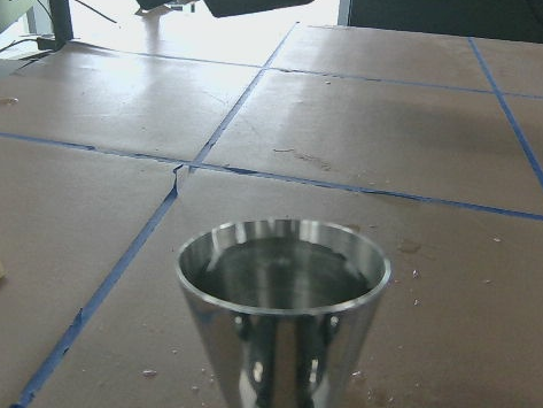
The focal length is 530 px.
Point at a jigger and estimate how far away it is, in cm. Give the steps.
Location: (278, 363)
Opposite edges: (198, 327), (367, 327)
Size in the image = 367 - 198 = 169 px
Actual size ≈ 4.3 cm
Distance = focal length * actual size / size in the image = 530 * 4.3 / 169 = 13.5 cm
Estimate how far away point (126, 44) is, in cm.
107.5
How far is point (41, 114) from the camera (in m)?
0.748
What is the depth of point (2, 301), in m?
0.417
